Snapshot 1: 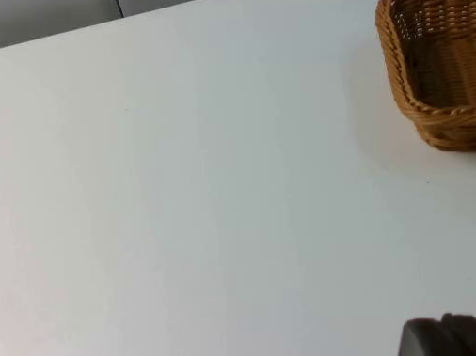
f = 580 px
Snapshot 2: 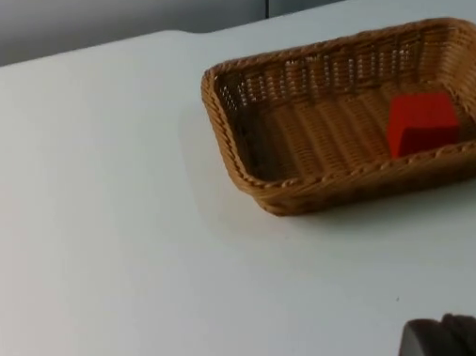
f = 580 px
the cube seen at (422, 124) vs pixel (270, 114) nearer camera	the cube seen at (422, 124)
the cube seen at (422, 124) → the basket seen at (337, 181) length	11.4cm
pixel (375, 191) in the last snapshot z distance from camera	53.1cm
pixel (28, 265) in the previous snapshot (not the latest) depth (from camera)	52.5cm
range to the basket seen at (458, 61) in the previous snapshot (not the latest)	59.2cm
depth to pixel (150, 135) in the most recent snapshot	63.1cm
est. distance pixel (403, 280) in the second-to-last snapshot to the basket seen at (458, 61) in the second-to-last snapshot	26.1cm
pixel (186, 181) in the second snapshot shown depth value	57.9cm
